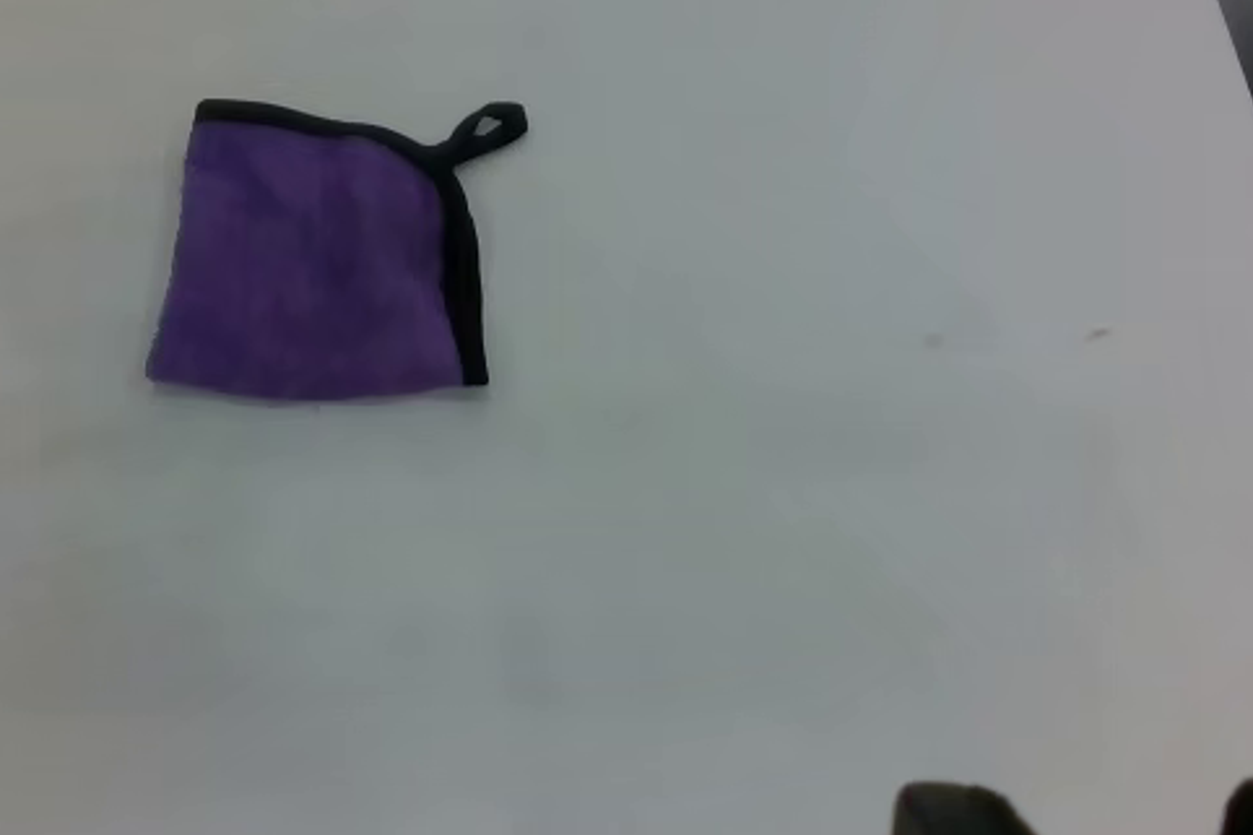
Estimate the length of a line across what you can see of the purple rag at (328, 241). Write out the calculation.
True size: about 11.1 cm
Opposite edges: (180, 219), (478, 265)
Apparent size = sqrt((478 - 180)^2 + (265 - 219)^2) = 302 px
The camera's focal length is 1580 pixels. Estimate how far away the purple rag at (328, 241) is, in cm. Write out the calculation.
Distance from the camera = focal length * true size / apparent size = 1580 * 11.1 / 302 = 58.1 cm
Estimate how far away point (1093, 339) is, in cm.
57.2
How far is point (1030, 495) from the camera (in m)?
0.539
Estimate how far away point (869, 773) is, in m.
0.488
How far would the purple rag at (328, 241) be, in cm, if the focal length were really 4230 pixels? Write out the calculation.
Distance from the camera = focal length * true size / apparent size = 4230 * 11.1 / 302 = 155.5 cm
